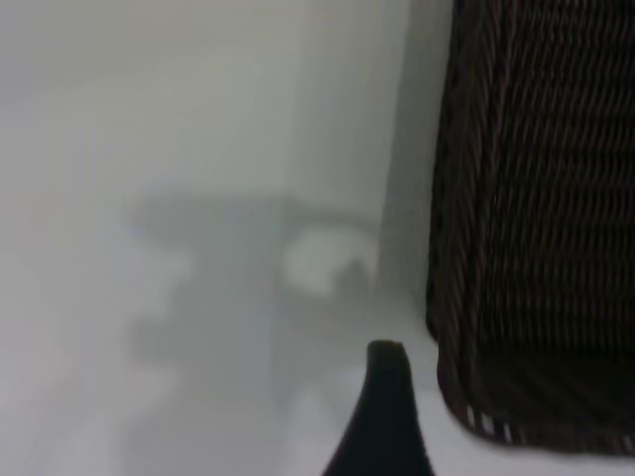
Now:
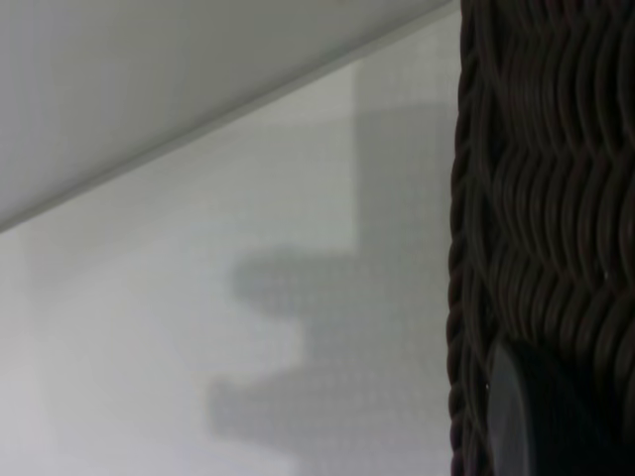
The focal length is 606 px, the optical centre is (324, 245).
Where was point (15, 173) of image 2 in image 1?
out of view
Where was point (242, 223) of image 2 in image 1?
out of view
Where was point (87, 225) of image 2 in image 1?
out of view
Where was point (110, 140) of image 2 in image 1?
out of view
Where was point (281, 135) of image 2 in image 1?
out of view
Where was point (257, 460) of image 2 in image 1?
[136, 132]
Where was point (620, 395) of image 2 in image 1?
on the gripper
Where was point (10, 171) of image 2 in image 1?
out of view
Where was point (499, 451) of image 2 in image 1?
on the gripper
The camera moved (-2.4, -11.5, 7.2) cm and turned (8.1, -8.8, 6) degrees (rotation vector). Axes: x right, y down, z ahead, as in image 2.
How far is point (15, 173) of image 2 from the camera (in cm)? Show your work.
In image 1: out of view, so can't triangulate
Estimated depth ≈ 30.4 cm
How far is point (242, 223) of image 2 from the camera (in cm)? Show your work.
In image 1: out of view, so can't triangulate
Estimated depth ≈ 32.9 cm
